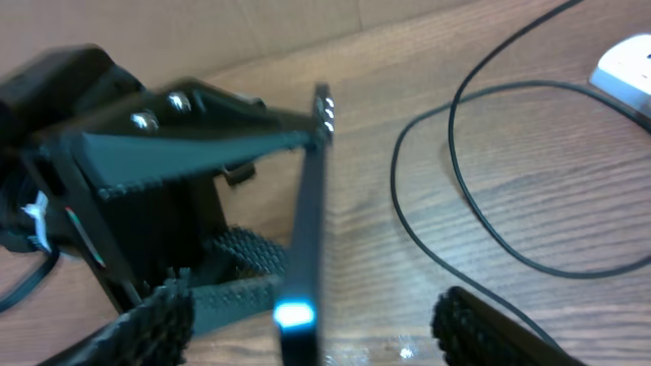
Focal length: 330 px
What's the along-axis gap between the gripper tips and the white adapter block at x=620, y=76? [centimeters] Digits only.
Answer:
24.0
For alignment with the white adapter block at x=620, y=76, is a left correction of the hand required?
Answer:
No.
